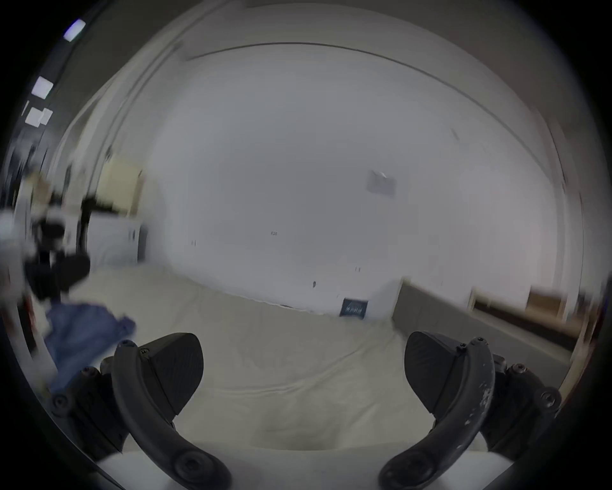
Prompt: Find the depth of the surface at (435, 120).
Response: It's 1.144 meters away.

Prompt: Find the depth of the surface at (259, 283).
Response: It's 1.213 meters away.

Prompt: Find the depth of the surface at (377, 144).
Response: It's 1.169 meters away.

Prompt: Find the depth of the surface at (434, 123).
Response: It's 1.145 meters away.

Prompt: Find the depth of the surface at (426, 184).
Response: It's 1.160 meters away.

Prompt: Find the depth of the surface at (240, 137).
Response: It's 1.206 meters away.

